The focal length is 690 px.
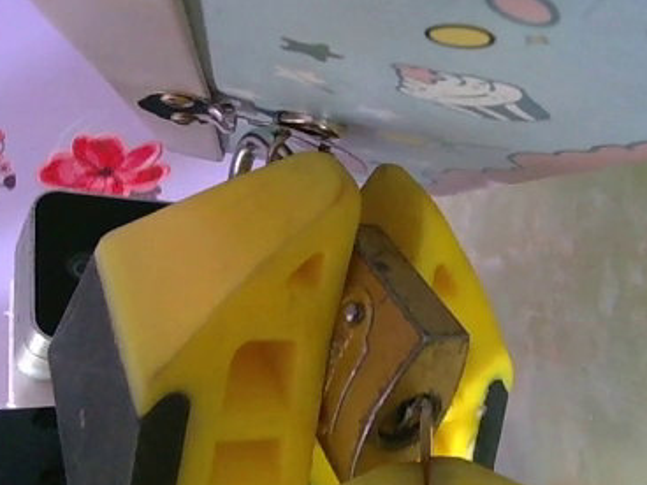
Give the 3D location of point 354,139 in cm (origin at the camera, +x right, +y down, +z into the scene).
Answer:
(0.5, -1.6, 10.8)

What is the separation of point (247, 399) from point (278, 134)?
42mm

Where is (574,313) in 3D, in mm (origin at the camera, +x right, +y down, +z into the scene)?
(72, 21, 190)

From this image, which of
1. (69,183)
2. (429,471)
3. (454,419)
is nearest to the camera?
(429,471)

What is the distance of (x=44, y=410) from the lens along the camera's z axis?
0.142 m

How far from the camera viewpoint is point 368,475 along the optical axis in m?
0.085

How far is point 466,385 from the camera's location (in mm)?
106

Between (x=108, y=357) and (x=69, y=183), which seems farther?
(x=69, y=183)

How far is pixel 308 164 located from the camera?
9.8 cm

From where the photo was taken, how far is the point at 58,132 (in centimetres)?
70.8

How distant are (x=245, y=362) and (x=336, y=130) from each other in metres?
0.037

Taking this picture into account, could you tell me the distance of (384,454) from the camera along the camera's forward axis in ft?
0.300

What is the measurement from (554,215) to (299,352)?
0.420 feet

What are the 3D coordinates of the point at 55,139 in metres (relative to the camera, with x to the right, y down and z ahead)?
(-0.260, -0.102, 0.707)

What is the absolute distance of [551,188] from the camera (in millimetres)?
198

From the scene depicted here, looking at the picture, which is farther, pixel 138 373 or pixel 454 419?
pixel 454 419

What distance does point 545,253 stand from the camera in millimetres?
205

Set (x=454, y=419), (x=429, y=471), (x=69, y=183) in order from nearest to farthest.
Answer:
(x=429, y=471)
(x=454, y=419)
(x=69, y=183)

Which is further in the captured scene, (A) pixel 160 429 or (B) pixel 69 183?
(B) pixel 69 183

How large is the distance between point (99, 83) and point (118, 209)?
1.902ft

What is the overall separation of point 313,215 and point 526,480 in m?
0.190

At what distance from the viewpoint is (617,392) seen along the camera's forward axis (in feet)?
0.555

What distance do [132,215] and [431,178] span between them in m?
0.091
